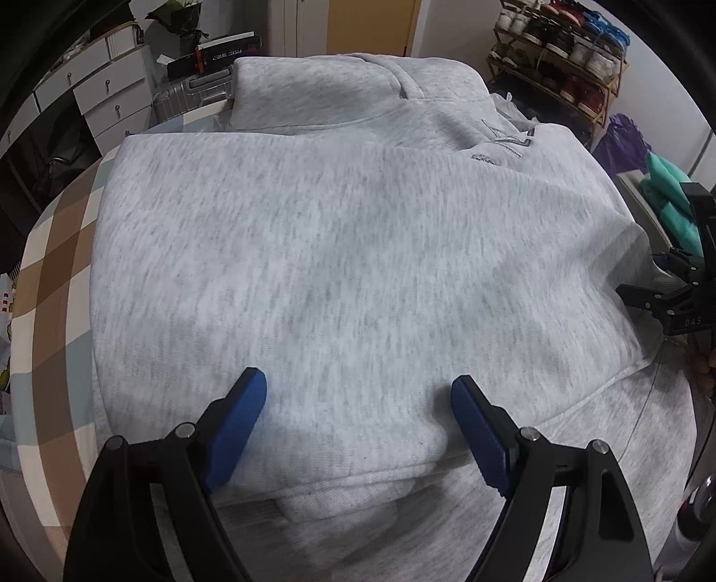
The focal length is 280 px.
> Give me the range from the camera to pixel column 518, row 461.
approx. 2.4 inches
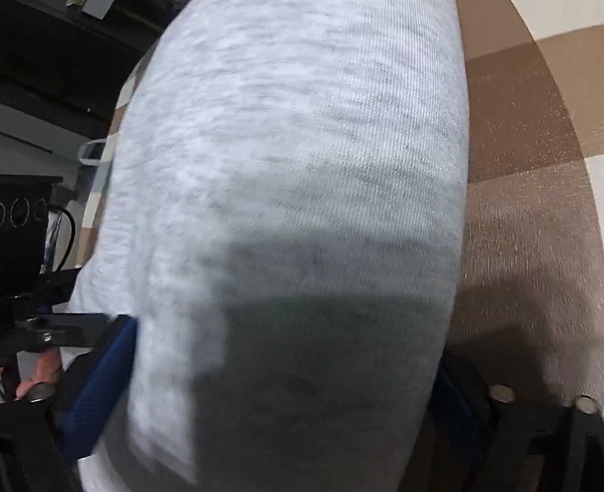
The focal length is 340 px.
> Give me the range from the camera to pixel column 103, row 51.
approx. 52.5 inches
